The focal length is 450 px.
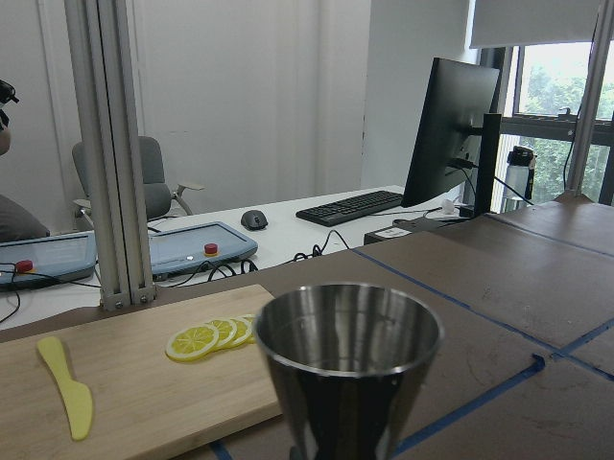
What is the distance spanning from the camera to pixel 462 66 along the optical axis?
978mm

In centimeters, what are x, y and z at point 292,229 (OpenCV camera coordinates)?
(-4.4, -0.9, 126.5)

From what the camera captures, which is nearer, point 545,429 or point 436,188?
point 545,429

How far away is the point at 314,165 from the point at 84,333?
2.284m

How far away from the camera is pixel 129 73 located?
52.7 cm

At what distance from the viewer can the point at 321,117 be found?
259.3cm

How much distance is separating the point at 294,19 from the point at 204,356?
252.9 cm

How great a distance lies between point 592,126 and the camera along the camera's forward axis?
1178 millimetres

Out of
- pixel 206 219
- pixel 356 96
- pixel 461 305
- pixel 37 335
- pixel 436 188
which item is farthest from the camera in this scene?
pixel 356 96

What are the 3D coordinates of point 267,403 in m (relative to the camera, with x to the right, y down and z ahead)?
(-0.037, 0.158, 0.411)

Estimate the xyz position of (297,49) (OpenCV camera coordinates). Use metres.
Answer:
(-0.057, -1.080, 2.626)

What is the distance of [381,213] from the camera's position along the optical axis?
1.437 m

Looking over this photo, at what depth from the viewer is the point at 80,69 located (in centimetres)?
49.8

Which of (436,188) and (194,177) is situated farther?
(194,177)

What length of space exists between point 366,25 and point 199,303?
204.7cm

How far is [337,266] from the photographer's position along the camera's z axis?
2.488 feet

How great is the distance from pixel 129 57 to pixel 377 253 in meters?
0.512

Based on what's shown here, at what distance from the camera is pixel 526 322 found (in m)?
0.596

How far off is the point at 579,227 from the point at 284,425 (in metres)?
0.883

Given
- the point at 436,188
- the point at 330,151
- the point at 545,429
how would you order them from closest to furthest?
1. the point at 545,429
2. the point at 436,188
3. the point at 330,151

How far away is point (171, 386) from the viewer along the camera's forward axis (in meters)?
0.429

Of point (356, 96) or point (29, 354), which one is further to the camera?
point (356, 96)

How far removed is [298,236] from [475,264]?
535 millimetres
